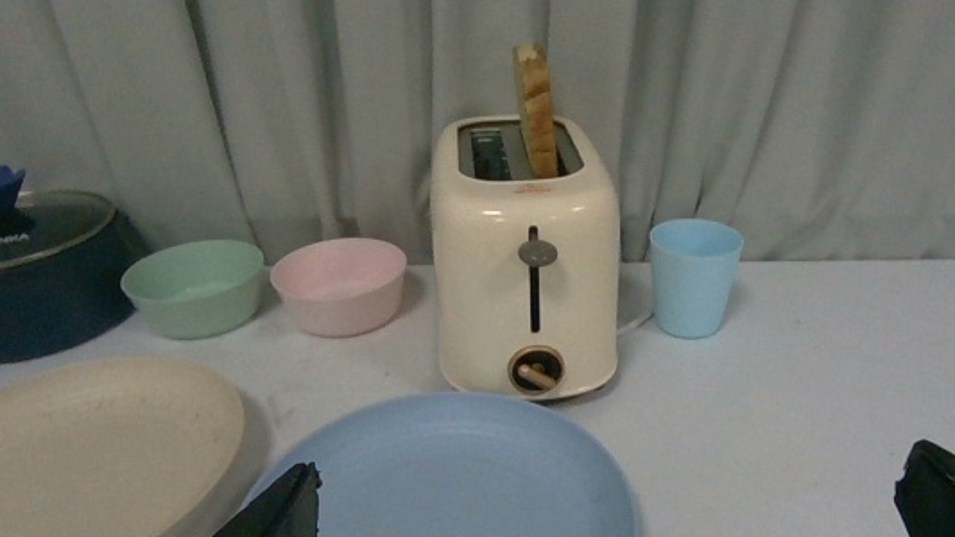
For horizontal centring in the image, the beige plate at pixel [81, 464] has to move to the right.
To reach the beige plate at pixel [81, 464], the blue cup would have to move horizontally in the image, toward the left.
The vertical direction in the picture that takes the blue plate at pixel [479, 518] to the blue cup is up.
from the camera's view, the cream toaster is, relative to the beige plate at pixel [81, 464], on the right.
To reach the blue plate at pixel [479, 518], the beige plate at pixel [81, 464] would have to move horizontally in the image, toward the right.
